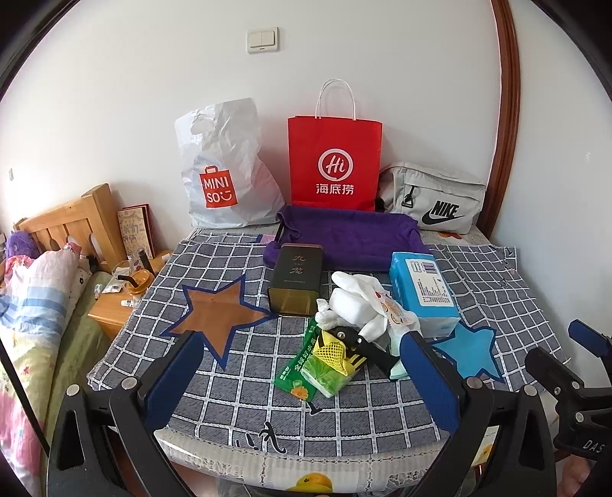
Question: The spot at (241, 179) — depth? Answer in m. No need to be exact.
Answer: 0.48 metres

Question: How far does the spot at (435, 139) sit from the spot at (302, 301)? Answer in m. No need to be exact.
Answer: 0.65 metres

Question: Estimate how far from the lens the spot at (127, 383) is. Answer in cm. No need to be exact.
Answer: 6 centimetres

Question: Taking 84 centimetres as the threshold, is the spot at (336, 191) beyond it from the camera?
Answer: no

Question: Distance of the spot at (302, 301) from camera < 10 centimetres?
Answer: no

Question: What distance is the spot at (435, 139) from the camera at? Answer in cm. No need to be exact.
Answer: 57 centimetres

